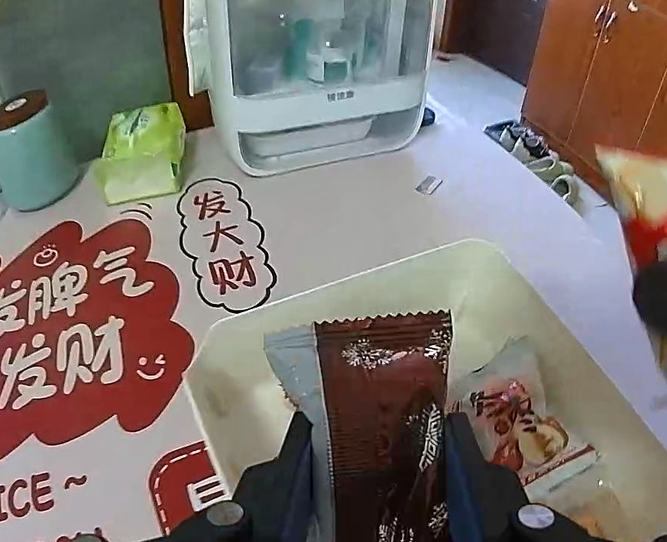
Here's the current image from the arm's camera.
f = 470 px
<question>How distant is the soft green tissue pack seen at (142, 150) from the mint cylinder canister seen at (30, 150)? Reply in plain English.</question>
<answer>About 6 in.</answer>
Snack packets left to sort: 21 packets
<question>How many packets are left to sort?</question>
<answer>21 packets</answer>
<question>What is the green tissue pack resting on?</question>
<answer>the white tabletop</answer>
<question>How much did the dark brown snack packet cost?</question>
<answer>The photo can't show what the packet cost.</answer>
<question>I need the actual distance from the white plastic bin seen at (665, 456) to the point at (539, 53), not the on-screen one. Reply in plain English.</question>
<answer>Around 83 in, point to point.</answer>
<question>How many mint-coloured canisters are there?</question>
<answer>one</answer>
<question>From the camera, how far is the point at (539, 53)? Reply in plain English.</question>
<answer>72 in.</answer>
